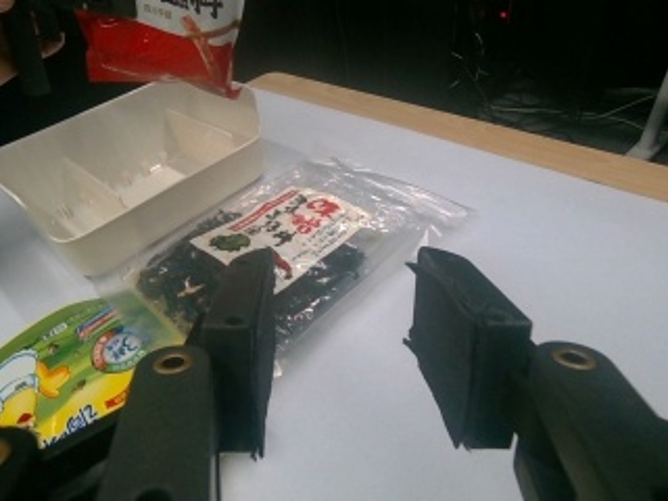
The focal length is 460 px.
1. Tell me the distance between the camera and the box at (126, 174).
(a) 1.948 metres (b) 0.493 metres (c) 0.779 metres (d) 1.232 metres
(b) 0.493 metres
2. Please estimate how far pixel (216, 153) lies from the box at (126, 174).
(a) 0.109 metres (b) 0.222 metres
(a) 0.109 metres
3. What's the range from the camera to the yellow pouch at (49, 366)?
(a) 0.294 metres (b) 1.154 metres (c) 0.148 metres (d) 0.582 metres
(a) 0.294 metres
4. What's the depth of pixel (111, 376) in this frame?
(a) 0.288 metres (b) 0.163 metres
(a) 0.288 metres
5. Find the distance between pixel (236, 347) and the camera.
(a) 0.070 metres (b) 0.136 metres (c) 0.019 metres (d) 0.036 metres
(a) 0.070 metres
